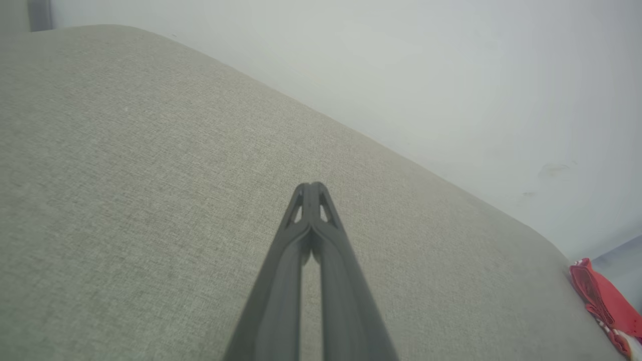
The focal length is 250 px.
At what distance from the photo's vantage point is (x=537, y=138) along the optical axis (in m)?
0.656

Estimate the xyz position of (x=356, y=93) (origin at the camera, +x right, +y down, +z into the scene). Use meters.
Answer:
(0.095, -0.211, 0.639)

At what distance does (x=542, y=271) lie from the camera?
41.6 centimetres

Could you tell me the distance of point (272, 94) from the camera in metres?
0.431

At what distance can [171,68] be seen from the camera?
33.7 cm

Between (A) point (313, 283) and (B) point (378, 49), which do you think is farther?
(B) point (378, 49)

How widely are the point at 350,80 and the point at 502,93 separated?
382 mm

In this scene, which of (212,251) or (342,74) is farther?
(342,74)

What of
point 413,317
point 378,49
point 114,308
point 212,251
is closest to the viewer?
point 114,308

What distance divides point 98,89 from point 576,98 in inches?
37.24

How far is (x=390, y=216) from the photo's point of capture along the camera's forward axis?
31.2 cm

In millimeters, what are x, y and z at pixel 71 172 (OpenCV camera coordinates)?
(-188, -1, 176)

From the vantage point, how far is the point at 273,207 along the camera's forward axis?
0.238 metres

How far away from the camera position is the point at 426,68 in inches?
23.17

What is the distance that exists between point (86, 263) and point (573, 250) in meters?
1.370

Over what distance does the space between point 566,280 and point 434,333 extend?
440 millimetres

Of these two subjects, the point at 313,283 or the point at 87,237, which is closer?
the point at 87,237

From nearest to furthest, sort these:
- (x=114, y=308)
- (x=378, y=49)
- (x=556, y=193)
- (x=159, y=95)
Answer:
(x=114, y=308) → (x=159, y=95) → (x=378, y=49) → (x=556, y=193)

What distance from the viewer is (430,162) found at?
2.408 ft

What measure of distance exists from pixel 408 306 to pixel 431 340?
34mm

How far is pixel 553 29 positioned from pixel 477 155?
1.110ft

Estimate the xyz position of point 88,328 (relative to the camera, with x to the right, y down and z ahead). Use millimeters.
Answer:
(-132, 88, 130)

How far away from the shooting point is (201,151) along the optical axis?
0.809 feet
